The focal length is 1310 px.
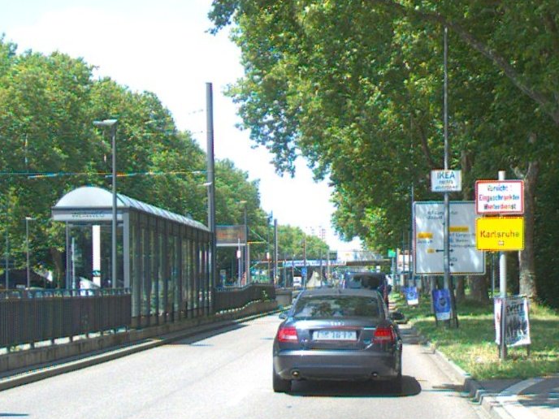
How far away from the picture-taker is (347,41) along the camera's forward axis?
5589 cm

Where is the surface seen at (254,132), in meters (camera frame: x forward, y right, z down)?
(69.24, -1.28, -3.83)

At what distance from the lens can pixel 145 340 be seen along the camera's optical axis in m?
31.1

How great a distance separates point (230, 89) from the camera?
69.6 meters

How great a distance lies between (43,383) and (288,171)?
1942 inches

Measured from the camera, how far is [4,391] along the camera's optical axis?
18151 millimetres

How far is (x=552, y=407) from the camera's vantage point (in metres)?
15.1

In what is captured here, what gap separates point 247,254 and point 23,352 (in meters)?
42.0

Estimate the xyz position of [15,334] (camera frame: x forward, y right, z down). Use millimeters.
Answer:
(21089, -4182, 1902)

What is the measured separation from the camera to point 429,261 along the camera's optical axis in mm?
59558

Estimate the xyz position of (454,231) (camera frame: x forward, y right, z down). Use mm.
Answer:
(59440, 7993, 929)

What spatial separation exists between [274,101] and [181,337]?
34.1 meters

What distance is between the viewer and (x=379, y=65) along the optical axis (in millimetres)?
50468

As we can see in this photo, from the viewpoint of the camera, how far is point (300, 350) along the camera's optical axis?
17.4 meters

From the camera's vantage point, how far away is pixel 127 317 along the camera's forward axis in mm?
30620

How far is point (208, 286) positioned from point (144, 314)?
13498 mm

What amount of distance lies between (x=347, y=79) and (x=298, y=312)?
133ft

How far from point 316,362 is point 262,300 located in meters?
49.7
